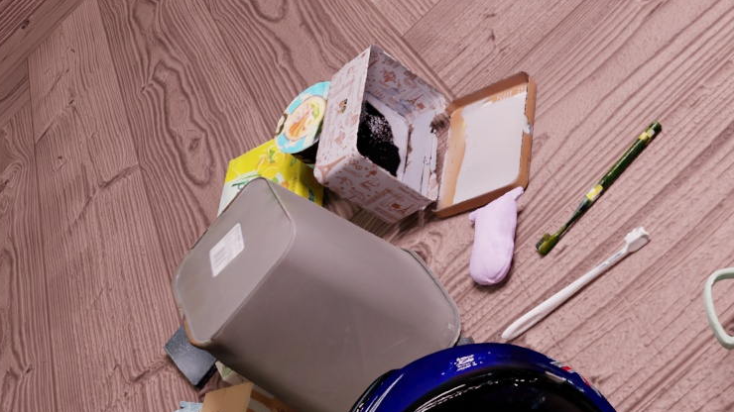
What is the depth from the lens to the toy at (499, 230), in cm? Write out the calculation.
Opposite edges: (506, 192), (492, 285)
True span across the line of sight ≈ 10.2 cm
Span in the image = √((506 − 492)² + (285 − 192)²) = 94 px
Focal length ≈ 910 px
Depth = focal length × true span / span in the image = 910 × 10.2 / 94 = 98.7 cm
